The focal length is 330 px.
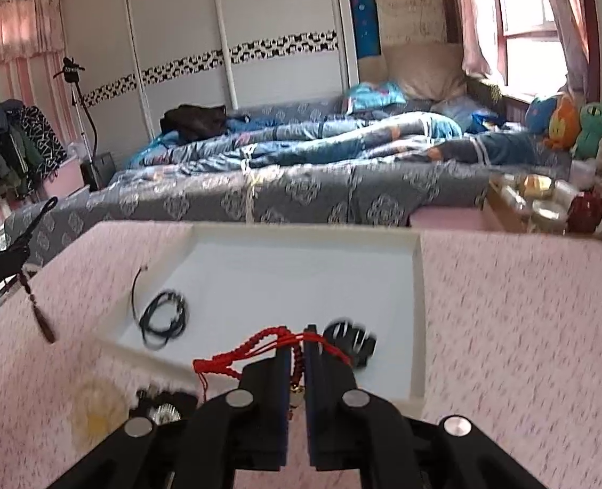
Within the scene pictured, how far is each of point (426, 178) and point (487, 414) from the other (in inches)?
23.15

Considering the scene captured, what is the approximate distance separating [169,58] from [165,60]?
0.048 meters

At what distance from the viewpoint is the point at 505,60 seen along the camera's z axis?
1685 mm

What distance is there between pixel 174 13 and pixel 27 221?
7.714 feet

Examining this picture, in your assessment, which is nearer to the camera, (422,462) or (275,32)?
(422,462)

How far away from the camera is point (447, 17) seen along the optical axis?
1973mm

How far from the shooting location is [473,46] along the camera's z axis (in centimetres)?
158.5

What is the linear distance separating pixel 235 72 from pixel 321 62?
738 mm

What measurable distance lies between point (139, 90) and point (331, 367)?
3.428 meters

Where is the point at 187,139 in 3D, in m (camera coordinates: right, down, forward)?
(-0.812, -0.757, 2.177)

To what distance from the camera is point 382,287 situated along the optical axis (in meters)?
0.369

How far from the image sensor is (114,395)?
0.241 meters

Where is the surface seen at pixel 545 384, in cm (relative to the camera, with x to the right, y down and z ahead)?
(22.5, 12.7, 21.8)

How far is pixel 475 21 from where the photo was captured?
4.771ft

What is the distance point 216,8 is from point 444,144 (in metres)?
2.461

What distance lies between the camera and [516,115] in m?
1.414

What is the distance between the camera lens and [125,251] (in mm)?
518

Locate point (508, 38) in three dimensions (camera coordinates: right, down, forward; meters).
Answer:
(1.411, -1.393, 1.557)

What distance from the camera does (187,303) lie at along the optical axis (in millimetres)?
382

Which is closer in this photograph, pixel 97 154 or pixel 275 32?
pixel 275 32

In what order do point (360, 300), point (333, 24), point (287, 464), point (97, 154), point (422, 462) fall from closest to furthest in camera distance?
point (422, 462)
point (287, 464)
point (360, 300)
point (333, 24)
point (97, 154)

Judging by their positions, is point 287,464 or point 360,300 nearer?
point 287,464

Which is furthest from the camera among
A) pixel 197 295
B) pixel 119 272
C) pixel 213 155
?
pixel 213 155
